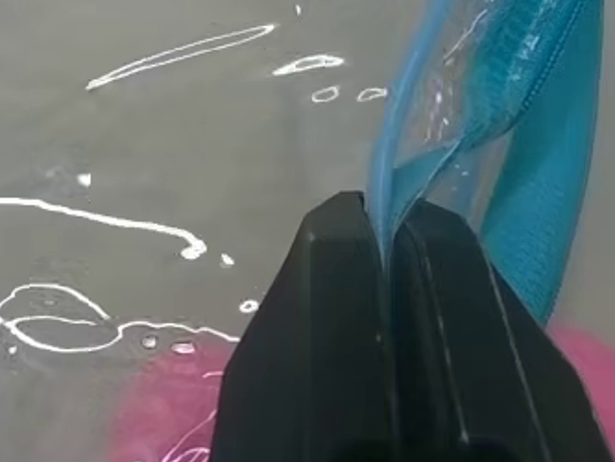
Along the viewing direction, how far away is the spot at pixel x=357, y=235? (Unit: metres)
0.076 m.
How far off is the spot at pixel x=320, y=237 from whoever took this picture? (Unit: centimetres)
7.5 cm.
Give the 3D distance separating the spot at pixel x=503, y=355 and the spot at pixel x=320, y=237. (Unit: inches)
0.8 in.
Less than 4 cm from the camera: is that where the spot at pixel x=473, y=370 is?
No.
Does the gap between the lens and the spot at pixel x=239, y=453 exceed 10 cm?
No.
